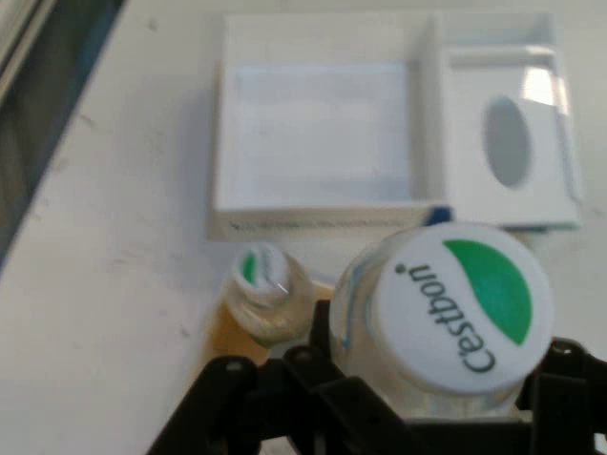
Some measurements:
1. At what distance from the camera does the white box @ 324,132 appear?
about 58.4 centimetres
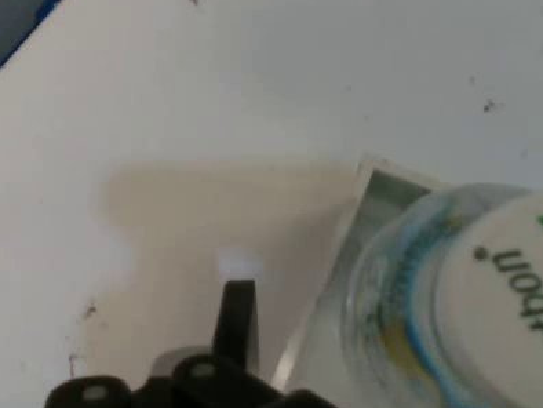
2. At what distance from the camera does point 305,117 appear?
about 31.7 centimetres
